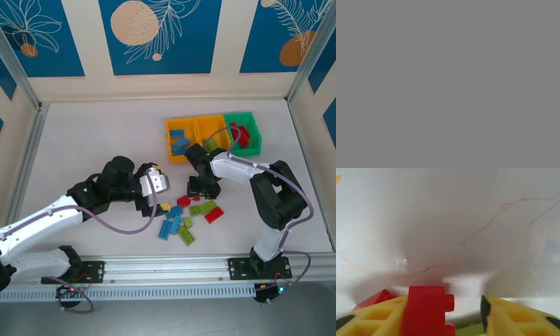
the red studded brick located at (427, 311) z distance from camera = 7.0 centimeters.
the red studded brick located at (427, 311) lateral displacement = Left: 1.1 centimeters.
